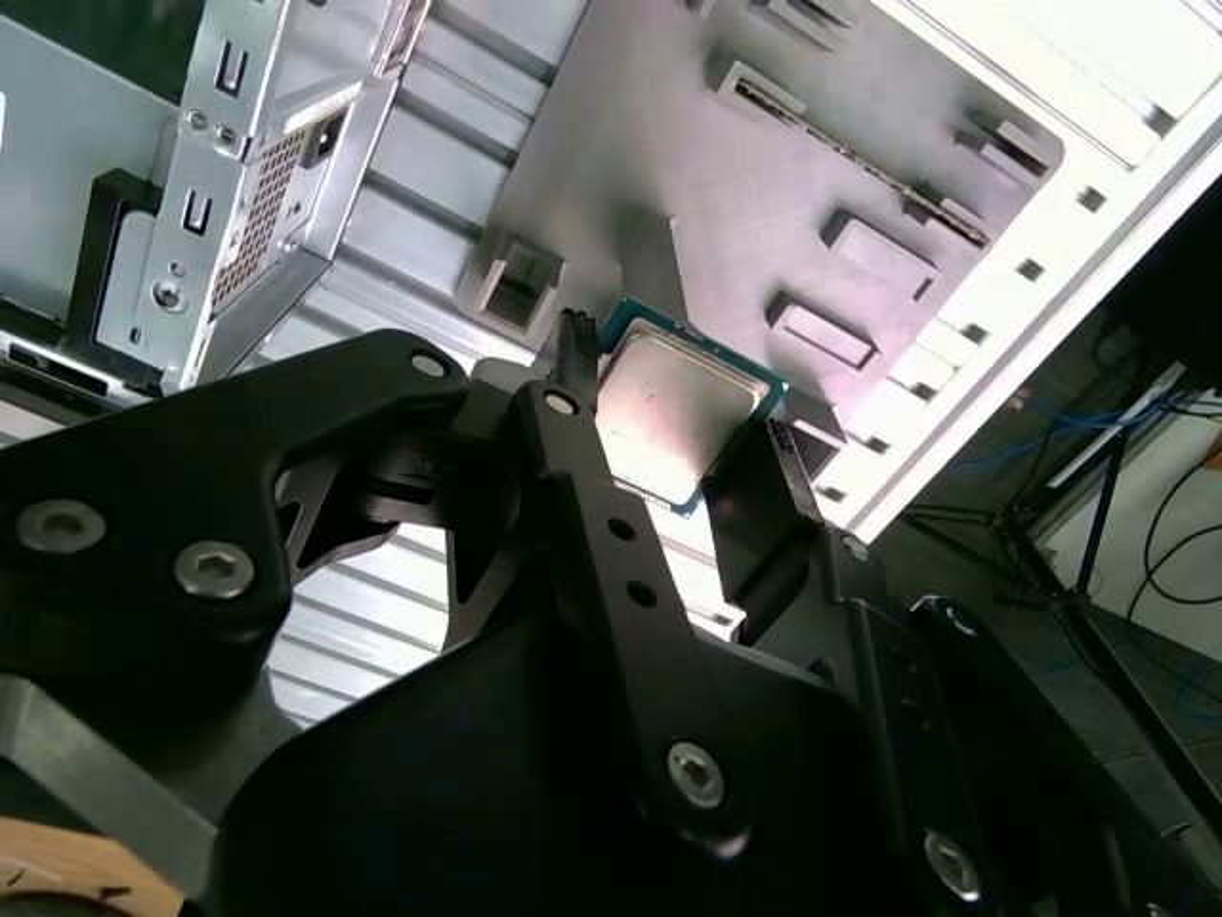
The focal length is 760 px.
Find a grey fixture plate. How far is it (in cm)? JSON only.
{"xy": [634, 138], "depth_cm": 33.6}
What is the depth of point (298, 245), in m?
0.351
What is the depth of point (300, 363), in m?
0.097
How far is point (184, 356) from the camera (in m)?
0.213
